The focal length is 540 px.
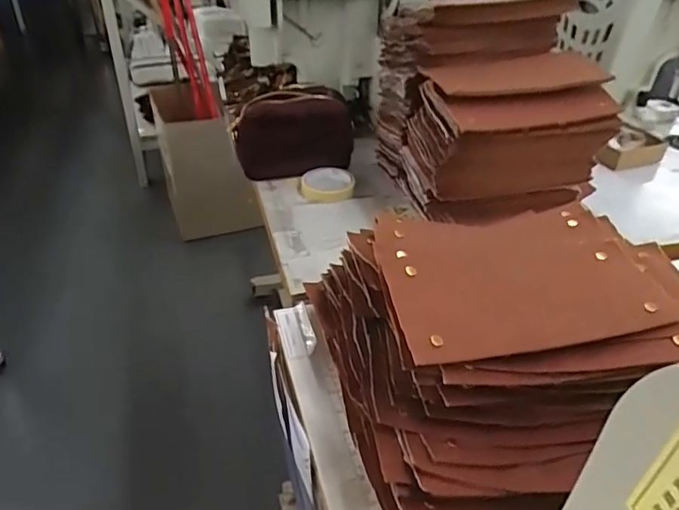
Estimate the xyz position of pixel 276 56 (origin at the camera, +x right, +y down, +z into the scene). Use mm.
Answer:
(-113, -355, 958)

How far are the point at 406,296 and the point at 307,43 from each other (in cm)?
65.8

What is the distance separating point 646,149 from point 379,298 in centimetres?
73.6

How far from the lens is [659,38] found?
3.552 ft

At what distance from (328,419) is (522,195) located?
43.2 centimetres

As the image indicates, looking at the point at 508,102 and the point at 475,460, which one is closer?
the point at 475,460

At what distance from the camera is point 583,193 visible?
2.688 feet

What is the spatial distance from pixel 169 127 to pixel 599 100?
51.04 inches

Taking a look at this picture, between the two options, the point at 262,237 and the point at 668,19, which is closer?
the point at 668,19

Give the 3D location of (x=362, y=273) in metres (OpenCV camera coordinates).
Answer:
(0.025, 0.020, 0.580)

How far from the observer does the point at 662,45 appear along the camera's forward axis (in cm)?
109.4

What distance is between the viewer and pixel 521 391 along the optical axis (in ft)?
1.46

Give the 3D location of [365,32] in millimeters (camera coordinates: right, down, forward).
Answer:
(48, -411, 993)

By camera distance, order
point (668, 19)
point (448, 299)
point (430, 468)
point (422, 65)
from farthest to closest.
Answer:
point (668, 19) → point (422, 65) → point (448, 299) → point (430, 468)

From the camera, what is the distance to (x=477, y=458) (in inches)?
17.35

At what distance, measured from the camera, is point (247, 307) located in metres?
1.67

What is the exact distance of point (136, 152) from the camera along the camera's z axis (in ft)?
6.53

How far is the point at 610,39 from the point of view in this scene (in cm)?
97.9

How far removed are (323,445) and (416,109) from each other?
0.48 m

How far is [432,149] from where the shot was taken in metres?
0.72

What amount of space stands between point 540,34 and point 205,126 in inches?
40.81

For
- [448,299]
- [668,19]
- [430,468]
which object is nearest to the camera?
[430,468]

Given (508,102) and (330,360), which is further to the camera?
(508,102)
